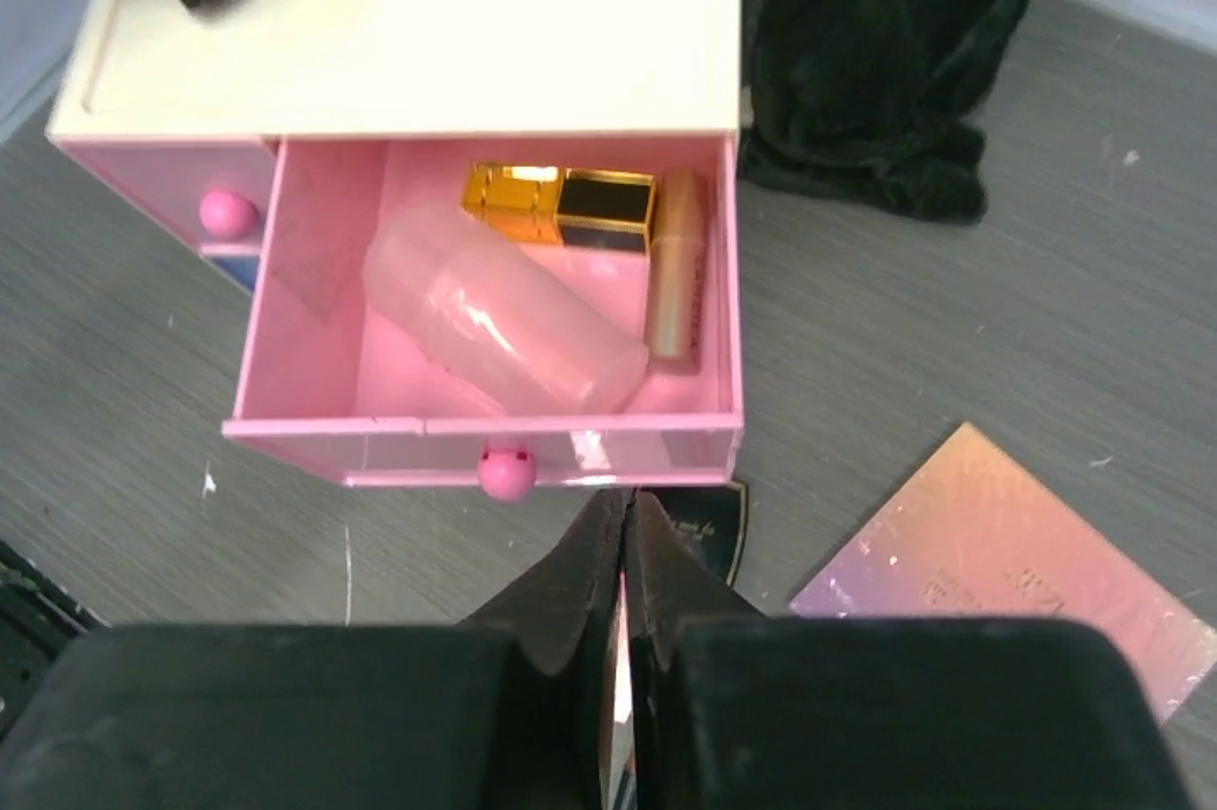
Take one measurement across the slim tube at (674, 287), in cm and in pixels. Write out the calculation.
Physical span ~ 7.2 cm
Edge pixels: (668, 361), (684, 169)
Span in the image = sqrt((684 - 668)**2 + (361 - 169)**2) = 193 px
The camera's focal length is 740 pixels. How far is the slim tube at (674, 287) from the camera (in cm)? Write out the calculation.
Depth = focal length * physical span / span in the image = 740 * 7.2 / 193 = 27.6 cm
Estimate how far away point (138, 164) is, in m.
0.255
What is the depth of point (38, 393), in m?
0.484
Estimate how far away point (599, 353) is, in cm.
23.7
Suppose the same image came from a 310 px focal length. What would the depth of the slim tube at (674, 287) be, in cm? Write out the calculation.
Depth = focal length * physical span / span in the image = 310 * 7.2 / 193 = 11.6 cm
